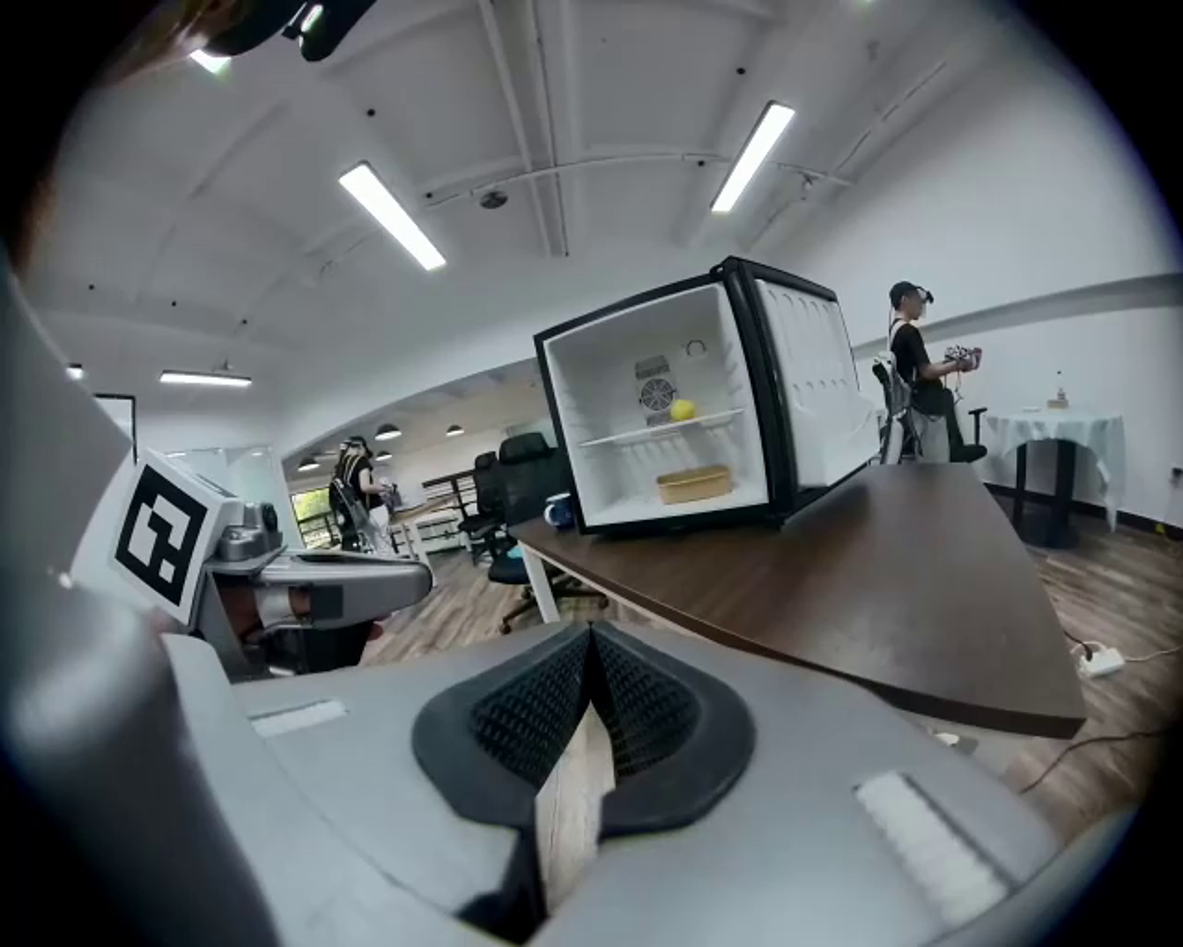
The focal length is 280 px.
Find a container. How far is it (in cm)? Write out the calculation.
Location: (692, 485)
Edge pixels: (658, 492), (731, 479)
Size in the image = √((731 − 658)² + (492 − 479)²) = 74 px
Actual size ≈ 16.1 cm
Distance = focal length × actual size / size in the image = 280 × 16.1 / 74 = 60.9 cm
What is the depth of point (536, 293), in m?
3.01
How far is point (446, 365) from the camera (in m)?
3.05
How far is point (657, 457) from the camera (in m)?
0.76
